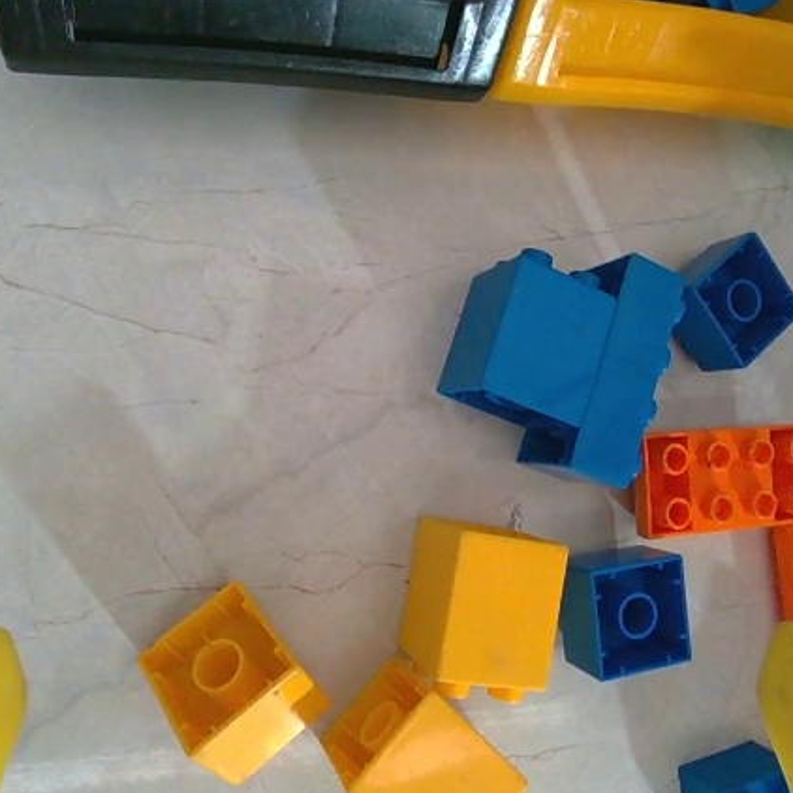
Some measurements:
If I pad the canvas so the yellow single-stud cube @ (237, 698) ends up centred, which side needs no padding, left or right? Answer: right
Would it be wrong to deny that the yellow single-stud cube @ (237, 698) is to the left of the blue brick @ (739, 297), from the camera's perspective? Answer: yes
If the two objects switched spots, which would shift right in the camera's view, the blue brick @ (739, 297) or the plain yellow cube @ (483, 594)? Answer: the plain yellow cube
